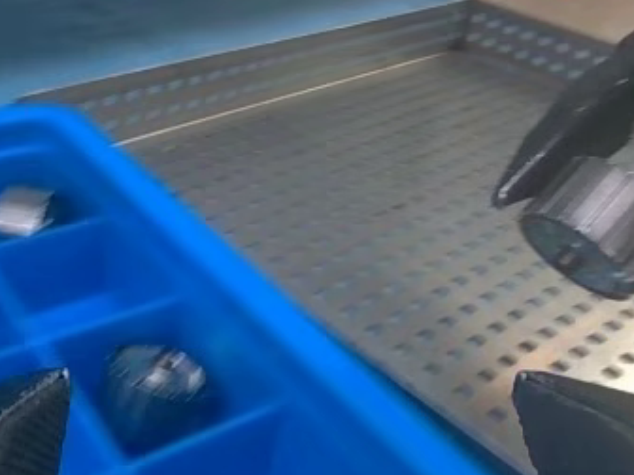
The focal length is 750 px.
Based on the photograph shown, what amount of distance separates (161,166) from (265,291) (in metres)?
0.192

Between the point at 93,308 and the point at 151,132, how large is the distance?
0.180 m

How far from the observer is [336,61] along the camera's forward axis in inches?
21.01

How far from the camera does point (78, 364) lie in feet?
0.735

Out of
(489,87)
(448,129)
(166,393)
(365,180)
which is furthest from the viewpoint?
(489,87)

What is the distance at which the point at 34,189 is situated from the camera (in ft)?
0.989

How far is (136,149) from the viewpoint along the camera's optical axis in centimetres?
41.1

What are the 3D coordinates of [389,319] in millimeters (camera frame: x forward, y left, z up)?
(311, -29, -35)

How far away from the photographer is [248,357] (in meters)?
0.222

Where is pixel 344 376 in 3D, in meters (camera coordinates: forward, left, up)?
(0.202, -0.007, -0.038)

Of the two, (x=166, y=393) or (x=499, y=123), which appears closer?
(x=166, y=393)

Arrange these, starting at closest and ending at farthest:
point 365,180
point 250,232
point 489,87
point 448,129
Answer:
1. point 250,232
2. point 365,180
3. point 448,129
4. point 489,87

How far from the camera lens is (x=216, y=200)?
37.5cm

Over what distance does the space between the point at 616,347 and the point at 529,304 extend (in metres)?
0.039

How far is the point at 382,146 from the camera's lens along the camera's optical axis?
0.462m

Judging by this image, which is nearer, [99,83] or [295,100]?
[99,83]

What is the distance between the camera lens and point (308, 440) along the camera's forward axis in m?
0.205

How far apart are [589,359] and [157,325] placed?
18.0cm

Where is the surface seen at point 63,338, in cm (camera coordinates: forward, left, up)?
(21.9, 7.9, -3.1)

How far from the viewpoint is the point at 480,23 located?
62.9cm

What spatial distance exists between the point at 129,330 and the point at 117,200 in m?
0.059

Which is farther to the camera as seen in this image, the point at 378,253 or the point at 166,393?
the point at 378,253

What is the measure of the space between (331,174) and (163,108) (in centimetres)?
10.7
